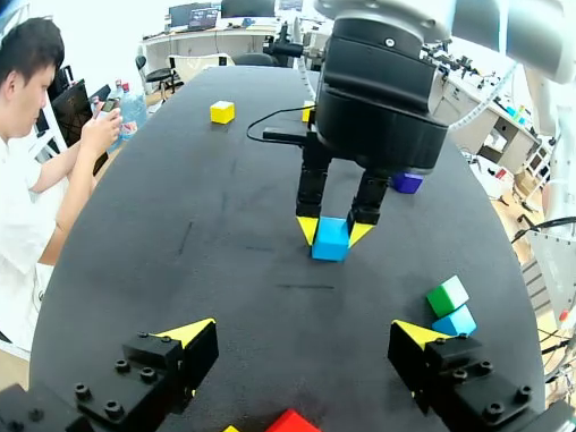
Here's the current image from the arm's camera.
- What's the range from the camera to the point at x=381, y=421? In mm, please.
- 134 mm
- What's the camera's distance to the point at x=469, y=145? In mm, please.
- 1580 mm
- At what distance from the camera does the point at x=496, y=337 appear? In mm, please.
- 179 mm
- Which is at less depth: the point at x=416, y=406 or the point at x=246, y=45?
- the point at x=416, y=406
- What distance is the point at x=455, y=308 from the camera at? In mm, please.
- 178 mm
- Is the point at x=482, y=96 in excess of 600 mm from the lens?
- yes
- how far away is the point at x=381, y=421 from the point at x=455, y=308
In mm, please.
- 128 mm
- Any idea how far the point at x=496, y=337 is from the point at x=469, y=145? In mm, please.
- 2082 mm
